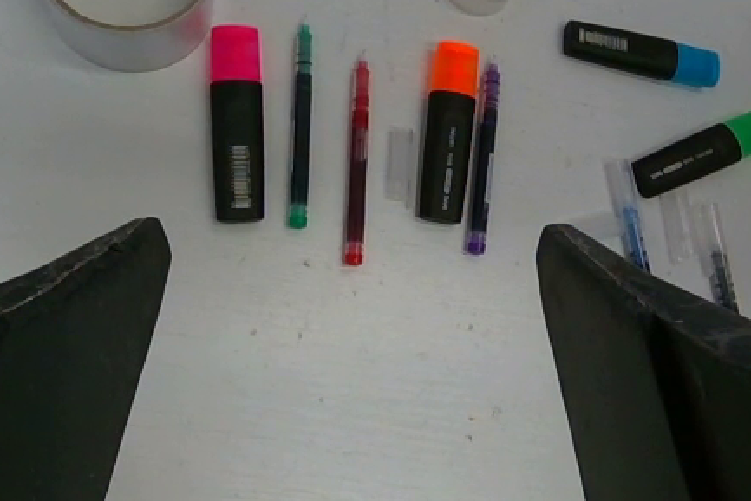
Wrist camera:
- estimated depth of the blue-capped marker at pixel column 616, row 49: 42.4 cm.
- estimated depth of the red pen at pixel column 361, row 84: 38.2 cm.
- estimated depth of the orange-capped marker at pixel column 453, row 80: 38.7 cm.
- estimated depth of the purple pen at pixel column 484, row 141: 39.0 cm.
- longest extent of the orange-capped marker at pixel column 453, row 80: 10.4 cm.
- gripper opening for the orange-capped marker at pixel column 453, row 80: 2.5 cm.
